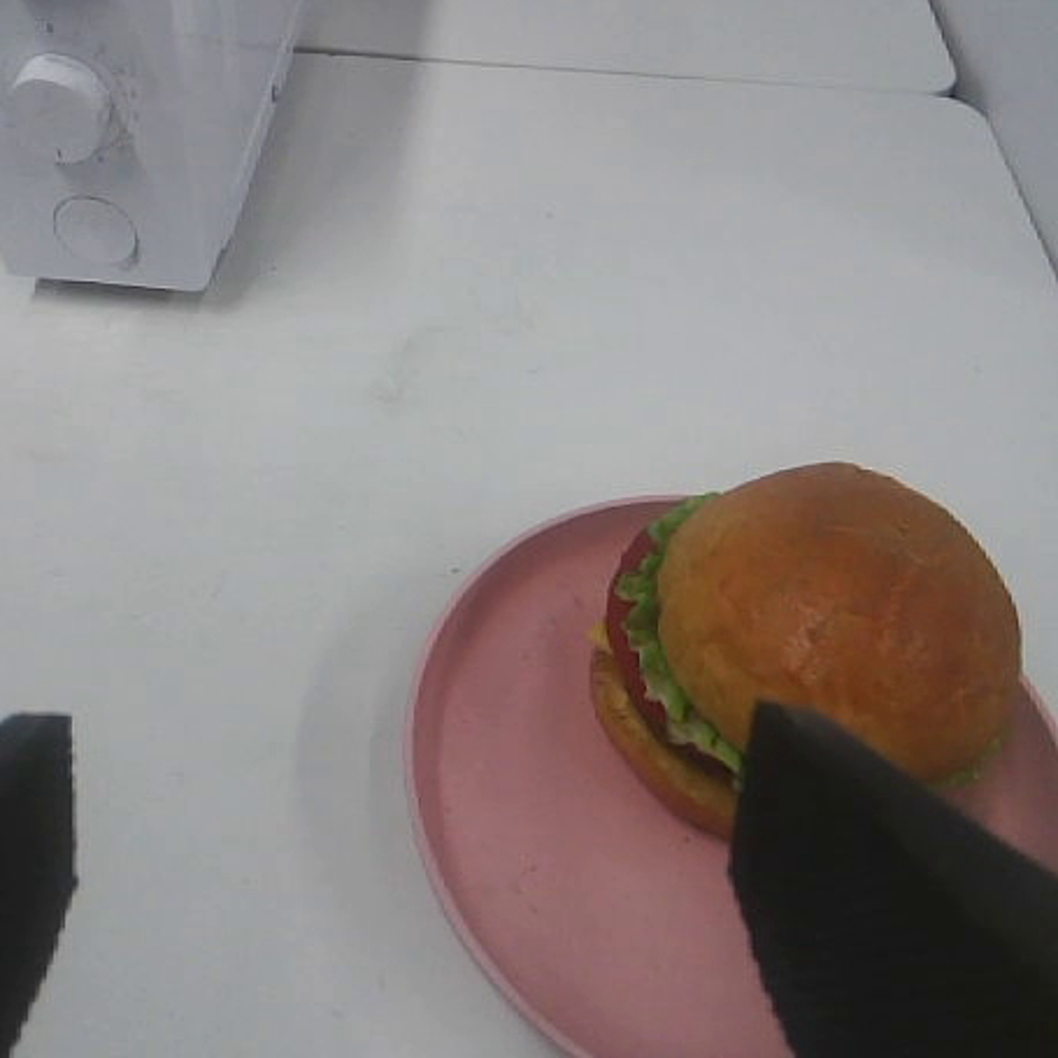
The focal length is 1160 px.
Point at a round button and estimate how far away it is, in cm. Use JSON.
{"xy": [94, 229], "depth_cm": 49.9}
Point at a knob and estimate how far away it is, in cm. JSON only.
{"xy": [59, 96], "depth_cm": 43.5}
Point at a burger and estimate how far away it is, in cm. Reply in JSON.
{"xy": [821, 589], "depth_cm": 30.6}
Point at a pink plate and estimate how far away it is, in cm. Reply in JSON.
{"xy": [589, 903], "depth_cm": 35.4}
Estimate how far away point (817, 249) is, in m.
0.586
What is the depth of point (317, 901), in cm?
35.7
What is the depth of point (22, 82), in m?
0.433
